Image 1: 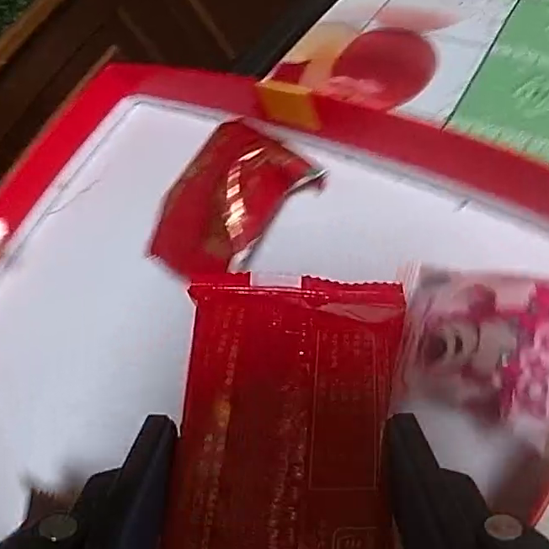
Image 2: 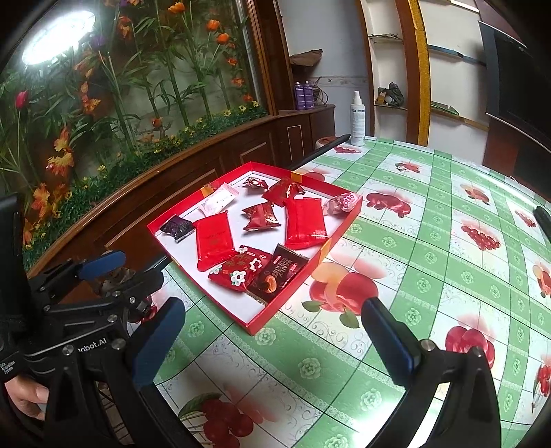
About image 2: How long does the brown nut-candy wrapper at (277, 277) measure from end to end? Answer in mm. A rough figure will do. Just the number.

70

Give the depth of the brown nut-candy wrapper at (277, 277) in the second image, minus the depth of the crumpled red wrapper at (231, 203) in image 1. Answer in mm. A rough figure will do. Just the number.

68

